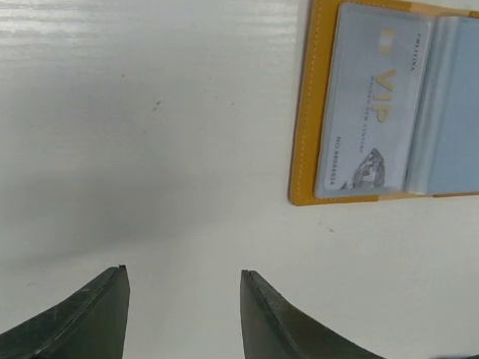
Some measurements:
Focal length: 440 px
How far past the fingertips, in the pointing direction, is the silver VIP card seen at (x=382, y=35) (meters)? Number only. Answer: 0.130
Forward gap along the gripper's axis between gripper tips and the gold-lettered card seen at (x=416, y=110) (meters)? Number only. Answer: 0.119
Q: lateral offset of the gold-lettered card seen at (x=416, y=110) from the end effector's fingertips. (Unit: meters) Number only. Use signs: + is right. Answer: 0.121
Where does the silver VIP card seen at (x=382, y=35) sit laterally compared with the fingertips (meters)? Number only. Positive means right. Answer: 0.094
